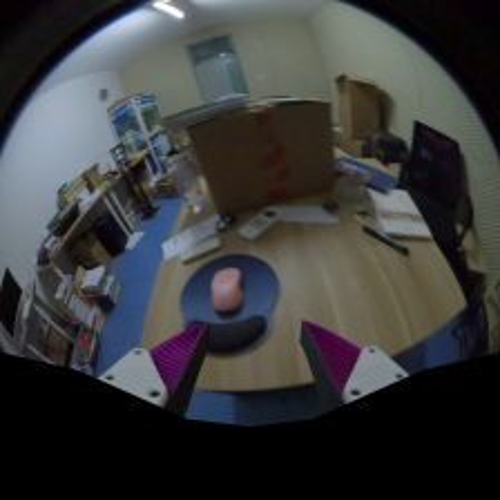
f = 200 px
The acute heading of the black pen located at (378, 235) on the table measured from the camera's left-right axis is 52°.
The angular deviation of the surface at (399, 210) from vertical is 89°.
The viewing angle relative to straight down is 46°.
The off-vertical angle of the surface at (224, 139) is 2°.
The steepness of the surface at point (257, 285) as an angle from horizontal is 1°.
